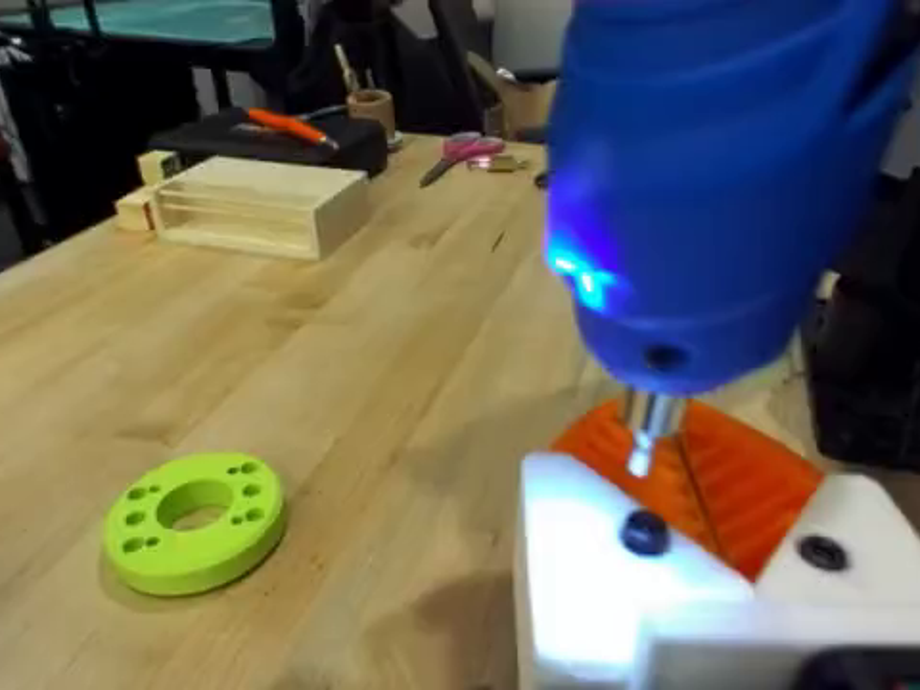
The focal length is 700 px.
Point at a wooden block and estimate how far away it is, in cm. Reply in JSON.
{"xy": [278, 209], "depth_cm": 65.3}
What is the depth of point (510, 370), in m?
0.503
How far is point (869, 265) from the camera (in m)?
0.425
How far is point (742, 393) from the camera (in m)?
0.480
